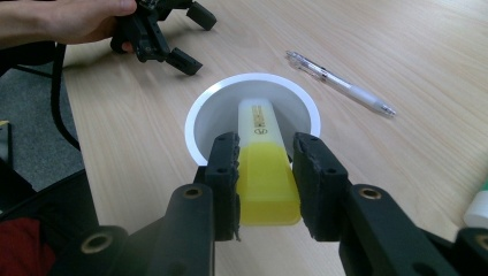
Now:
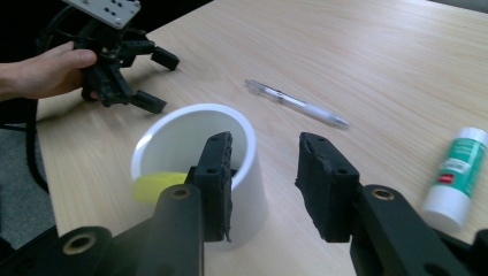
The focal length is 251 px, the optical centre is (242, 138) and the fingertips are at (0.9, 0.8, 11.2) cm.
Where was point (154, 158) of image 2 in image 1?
[203, 126]
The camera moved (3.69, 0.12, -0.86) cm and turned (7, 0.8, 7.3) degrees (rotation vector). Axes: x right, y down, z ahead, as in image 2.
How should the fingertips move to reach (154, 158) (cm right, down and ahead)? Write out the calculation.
Same point in image 1: (203, 126)
Lens distortion: small
With the camera's turn undone = (203, 126) rotated by (-7, -0.8, -7.3) degrees = (200, 162)
Disparity in x = 200 − 154 = 46 px
Pixels from centre = 200 − 242 = -42 px
Depth = (focal length × move right − pixels from centre × move ahead) / disparity = (251 × 3.69 − (-42) × (-0.86)) / 46 = (926.19 − 36.12) / 46 = 890.07 / 46 = 19.3 cm
Right of the camera = (x − centre x) × depth / focal length = (154 − 242) × 19.3 / 251 = -6.8 cm
Down from the camera = (y − centre y) × depth / focal length = (158 − 138) × 19.3 / 251 = 1.5 cm
From the fingertips = (right, down, depth) − fingertips = (-6.8, 1.5, 19.3) − (0.9, 0.8, 11.2) = (-7.7, 0.7, 8.1) cm
Between the fingers? no
